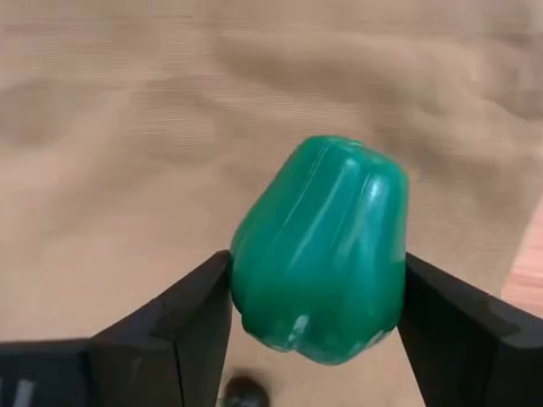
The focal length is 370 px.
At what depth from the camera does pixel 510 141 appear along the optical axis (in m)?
0.13

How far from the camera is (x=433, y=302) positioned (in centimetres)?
7.8

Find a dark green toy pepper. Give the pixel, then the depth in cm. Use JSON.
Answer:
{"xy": [322, 249], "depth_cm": 8.3}

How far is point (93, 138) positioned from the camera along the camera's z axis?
14.6 cm

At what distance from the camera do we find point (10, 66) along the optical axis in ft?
0.45

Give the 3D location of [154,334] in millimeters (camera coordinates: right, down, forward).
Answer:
(-19, 22, 61)

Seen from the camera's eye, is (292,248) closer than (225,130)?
Yes

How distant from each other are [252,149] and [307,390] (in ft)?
0.43

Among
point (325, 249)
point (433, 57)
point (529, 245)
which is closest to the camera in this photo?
point (325, 249)

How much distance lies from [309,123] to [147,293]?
108 mm

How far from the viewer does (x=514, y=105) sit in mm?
128

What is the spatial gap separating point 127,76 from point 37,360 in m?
0.12

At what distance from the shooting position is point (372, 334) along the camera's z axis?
85 millimetres

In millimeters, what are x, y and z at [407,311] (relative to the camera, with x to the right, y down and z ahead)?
(34, 27, 90)

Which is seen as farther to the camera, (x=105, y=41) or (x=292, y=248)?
(x=105, y=41)

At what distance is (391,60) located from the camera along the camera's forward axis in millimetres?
126

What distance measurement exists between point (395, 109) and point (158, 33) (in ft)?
0.29

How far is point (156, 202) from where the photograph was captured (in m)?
0.15
